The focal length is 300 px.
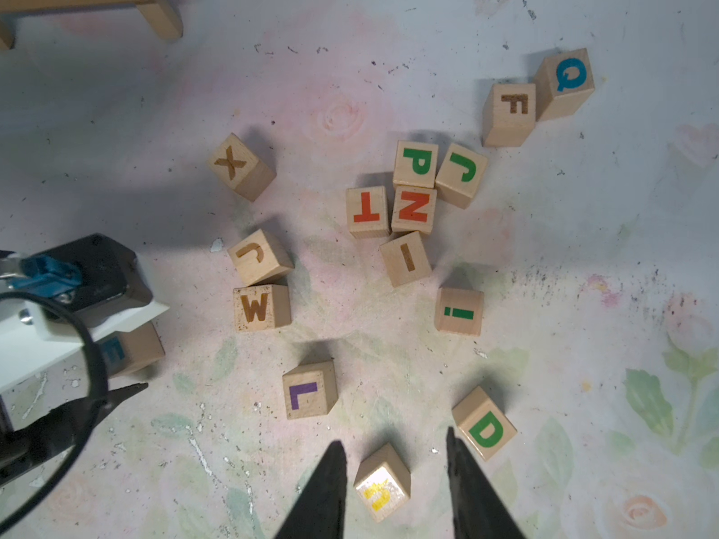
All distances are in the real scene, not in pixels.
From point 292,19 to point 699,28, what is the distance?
13.13 inches

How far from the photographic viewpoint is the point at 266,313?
0.741 ft

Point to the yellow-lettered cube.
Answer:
(381, 483)

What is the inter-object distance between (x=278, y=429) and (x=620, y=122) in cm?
35.7

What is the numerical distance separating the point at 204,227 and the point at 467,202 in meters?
0.22

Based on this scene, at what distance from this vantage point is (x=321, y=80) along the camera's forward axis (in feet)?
0.87

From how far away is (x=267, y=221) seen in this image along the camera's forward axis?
26.3cm

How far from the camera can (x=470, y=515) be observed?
0.207 ft

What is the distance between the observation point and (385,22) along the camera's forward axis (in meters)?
0.26

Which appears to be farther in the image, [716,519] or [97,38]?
[97,38]

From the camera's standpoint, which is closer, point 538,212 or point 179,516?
point 538,212

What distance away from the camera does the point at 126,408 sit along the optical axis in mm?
271

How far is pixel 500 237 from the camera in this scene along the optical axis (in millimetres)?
232

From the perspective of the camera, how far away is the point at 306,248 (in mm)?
256

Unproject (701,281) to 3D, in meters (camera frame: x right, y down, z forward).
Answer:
(0.262, 0.008, 0.206)

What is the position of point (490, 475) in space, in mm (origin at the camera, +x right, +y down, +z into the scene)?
(101, 148, 220)

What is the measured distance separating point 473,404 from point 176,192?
290 mm
